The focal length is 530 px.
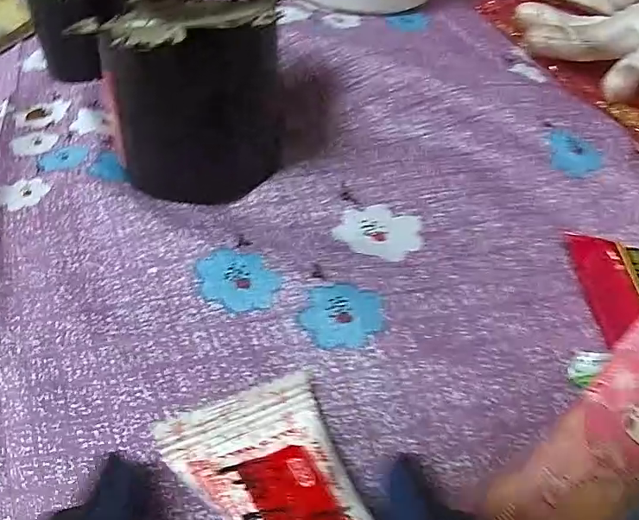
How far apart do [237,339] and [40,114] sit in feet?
0.49

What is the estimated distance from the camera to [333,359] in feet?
0.45

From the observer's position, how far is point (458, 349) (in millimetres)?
142

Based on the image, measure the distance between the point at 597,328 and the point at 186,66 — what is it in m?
0.14

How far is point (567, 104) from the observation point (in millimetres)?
221

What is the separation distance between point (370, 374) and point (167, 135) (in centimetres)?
9.1

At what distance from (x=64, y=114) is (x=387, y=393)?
0.575 ft

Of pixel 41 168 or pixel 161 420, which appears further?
pixel 41 168

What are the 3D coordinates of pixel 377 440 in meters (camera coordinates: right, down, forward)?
(0.015, 0.044, 0.125)

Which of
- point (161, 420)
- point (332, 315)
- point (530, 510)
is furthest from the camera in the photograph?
point (332, 315)

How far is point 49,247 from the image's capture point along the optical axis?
15.5cm

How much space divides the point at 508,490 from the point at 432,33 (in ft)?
0.78

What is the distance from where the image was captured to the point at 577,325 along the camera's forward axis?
5.91 inches

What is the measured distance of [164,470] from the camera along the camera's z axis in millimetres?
116

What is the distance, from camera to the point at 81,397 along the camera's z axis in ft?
0.41

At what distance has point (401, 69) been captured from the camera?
7.89 inches

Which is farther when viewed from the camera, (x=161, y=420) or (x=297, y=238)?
(x=297, y=238)

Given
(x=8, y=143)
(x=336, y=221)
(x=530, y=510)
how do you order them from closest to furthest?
(x=530, y=510) < (x=336, y=221) < (x=8, y=143)

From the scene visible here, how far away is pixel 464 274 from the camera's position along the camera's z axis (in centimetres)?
15.9

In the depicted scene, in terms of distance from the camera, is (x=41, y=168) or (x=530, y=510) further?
(x=41, y=168)

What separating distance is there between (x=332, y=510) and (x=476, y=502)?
36 millimetres

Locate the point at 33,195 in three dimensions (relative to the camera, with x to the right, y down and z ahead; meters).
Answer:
(-0.101, -0.025, 0.169)

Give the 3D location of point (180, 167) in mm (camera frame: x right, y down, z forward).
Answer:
(-42, -29, 159)
